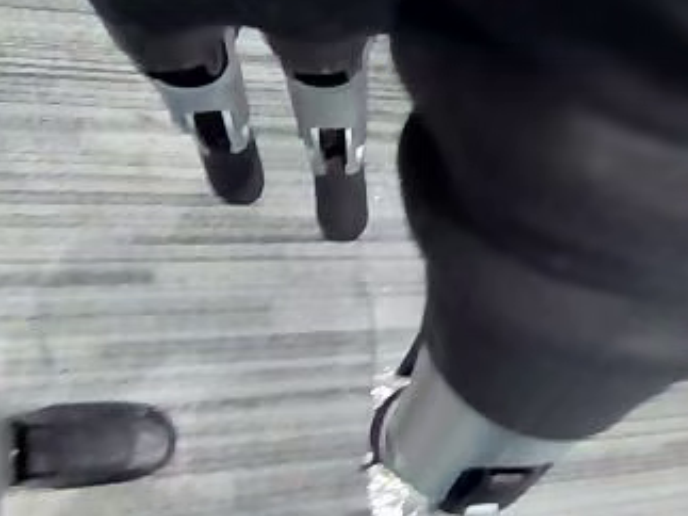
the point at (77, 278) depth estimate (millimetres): 593
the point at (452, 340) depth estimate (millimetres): 75
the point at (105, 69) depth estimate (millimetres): 632
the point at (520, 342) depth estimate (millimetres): 69
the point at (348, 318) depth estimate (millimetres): 632
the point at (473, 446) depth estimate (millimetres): 91
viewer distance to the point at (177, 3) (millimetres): 81
